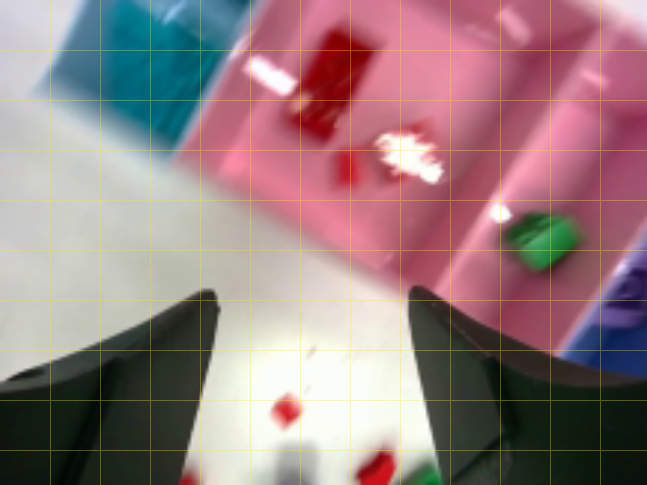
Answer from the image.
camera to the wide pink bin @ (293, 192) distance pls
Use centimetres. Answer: The distance between the camera and the wide pink bin @ (293, 192) comes out to 26.6 cm.
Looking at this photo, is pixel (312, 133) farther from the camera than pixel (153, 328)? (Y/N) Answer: Y
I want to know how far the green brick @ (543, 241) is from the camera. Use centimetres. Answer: The estimated depth of the green brick @ (543, 241) from the camera is 23.8 cm.
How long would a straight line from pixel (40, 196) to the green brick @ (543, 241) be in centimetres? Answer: Pixel (40, 196) and the green brick @ (543, 241) sit about 32.9 cm from each other.
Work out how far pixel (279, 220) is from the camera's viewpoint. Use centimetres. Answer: The camera sees pixel (279, 220) at a depth of 27.1 cm.
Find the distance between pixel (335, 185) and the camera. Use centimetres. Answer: Pixel (335, 185) is at a depth of 26.5 cm.
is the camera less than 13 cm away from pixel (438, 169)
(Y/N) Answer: N
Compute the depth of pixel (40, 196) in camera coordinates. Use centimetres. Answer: In this image, the depth of pixel (40, 196) is roughly 27.1 cm.
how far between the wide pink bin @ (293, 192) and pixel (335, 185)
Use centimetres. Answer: The distance separating the wide pink bin @ (293, 192) and pixel (335, 185) is roughly 2.8 cm.
